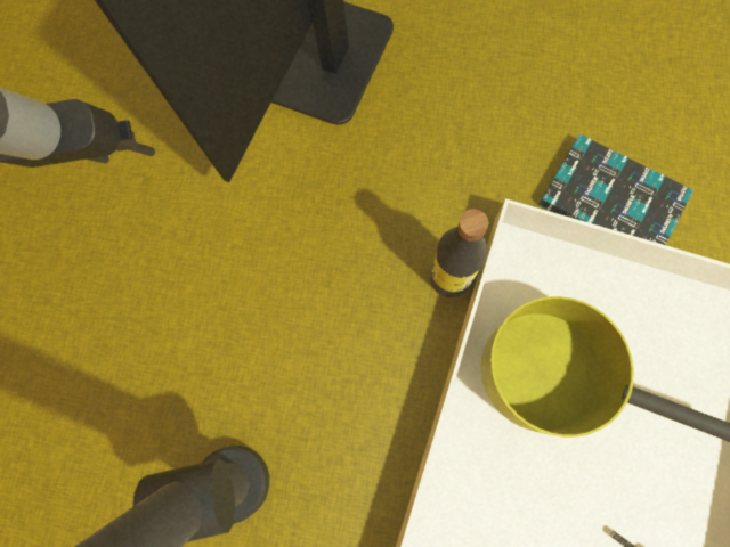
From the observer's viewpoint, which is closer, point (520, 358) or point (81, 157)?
point (81, 157)

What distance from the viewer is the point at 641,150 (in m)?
0.81

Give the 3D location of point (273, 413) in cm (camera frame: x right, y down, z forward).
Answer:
(-12.8, 19.6, 73.5)

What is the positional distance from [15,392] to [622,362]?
32.91 inches

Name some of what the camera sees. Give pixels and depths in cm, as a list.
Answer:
- bottle (460,254): 60.4 cm
- pot (570,373): 72.3 cm
- book (615,193): 76.9 cm
- monitor (249,62): 63.5 cm

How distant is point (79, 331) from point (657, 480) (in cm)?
83.2

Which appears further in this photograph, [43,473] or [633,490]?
[43,473]

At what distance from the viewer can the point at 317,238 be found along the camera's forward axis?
0.80 m

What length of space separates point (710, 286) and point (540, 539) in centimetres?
42.6

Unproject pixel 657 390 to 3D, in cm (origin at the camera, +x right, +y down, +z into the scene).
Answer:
(39.8, 15.9, 71.5)

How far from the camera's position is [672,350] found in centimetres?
72.8

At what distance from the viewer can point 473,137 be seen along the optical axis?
2.724 feet

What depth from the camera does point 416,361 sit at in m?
0.74

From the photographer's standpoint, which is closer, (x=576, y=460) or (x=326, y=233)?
(x=576, y=460)

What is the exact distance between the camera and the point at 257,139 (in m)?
0.85

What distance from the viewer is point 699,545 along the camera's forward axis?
664 mm

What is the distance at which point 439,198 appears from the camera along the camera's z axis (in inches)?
31.73

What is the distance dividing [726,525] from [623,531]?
12.9cm
